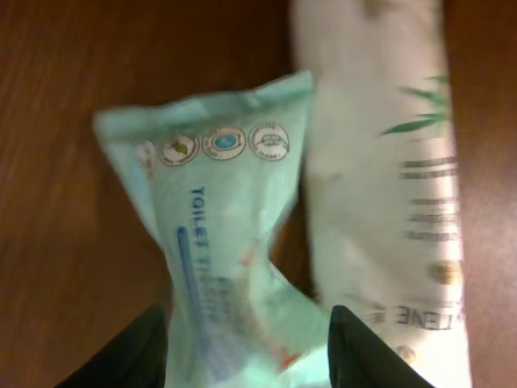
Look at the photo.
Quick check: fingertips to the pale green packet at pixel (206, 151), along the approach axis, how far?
2.1 inches along the approach axis.

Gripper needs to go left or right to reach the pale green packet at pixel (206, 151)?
Left, that's it.

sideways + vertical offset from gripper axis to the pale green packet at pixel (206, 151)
Go 0.5 inches left and 1.1 inches up.

